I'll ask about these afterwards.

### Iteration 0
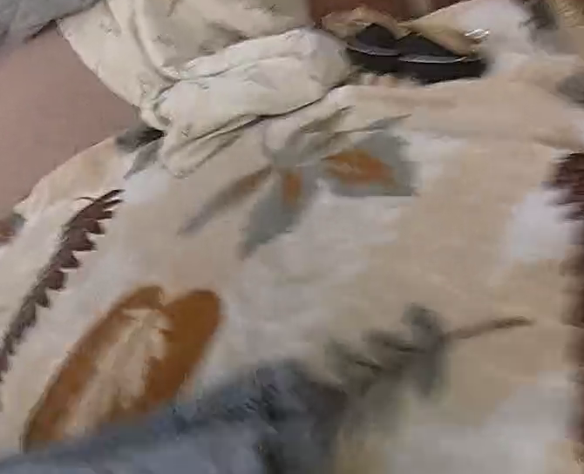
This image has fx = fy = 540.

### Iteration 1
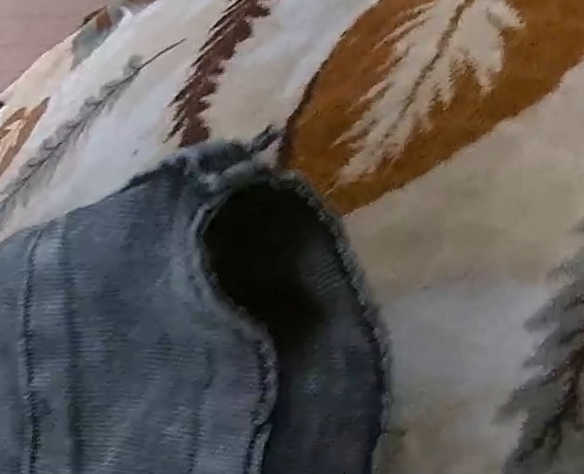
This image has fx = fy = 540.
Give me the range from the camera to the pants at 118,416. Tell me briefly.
118 millimeters from the camera.
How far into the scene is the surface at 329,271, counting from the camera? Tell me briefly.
It's 115 millimeters away.
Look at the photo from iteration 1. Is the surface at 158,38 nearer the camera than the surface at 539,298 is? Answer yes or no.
No
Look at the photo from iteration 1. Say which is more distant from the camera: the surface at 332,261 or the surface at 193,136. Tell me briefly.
The surface at 193,136 is further.
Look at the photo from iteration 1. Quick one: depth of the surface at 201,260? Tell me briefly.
Somewhere near 104 millimeters.
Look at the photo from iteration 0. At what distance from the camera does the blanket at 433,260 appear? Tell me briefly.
Roughly 275 millimeters from the viewpoint.
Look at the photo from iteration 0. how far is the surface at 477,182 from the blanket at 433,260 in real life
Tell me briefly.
Estimated: 62 millimeters.
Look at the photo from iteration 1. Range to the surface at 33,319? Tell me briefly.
128 millimeters or so.
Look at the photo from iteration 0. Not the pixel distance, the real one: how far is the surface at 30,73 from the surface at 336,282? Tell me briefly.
Best guess: 423 millimeters.
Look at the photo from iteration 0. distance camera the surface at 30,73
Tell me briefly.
Approximately 507 millimeters.
